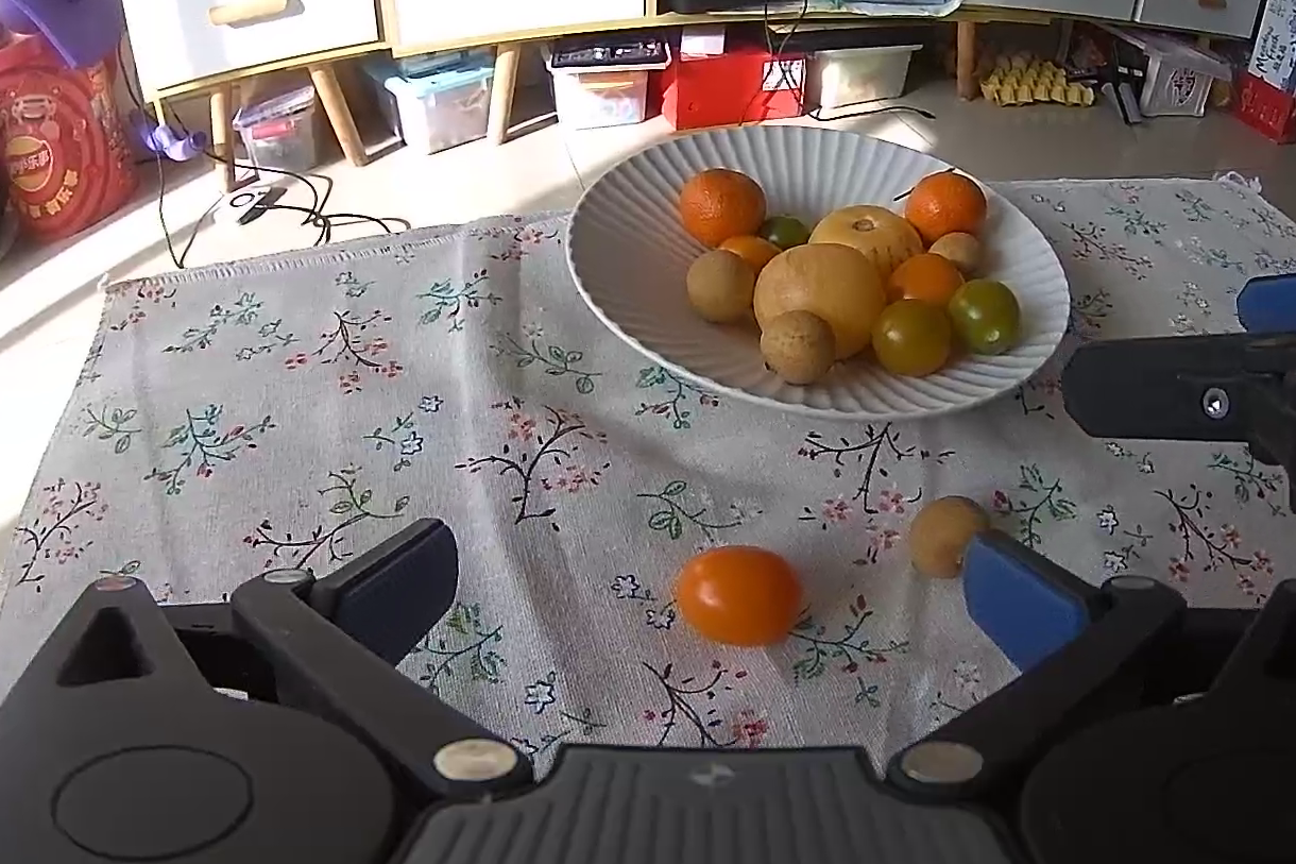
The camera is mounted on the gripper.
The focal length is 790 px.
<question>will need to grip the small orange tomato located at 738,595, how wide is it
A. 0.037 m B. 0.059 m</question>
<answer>A</answer>
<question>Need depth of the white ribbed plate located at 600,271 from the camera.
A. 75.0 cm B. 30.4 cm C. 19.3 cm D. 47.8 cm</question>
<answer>B</answer>
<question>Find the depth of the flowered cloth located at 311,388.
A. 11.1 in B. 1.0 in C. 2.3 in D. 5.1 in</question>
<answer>A</answer>
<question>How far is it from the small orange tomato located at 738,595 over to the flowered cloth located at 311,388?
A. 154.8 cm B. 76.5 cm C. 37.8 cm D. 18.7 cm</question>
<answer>D</answer>
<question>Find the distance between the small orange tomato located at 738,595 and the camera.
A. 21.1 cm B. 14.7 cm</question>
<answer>A</answer>
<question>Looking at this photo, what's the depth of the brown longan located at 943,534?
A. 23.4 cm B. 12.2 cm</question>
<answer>A</answer>
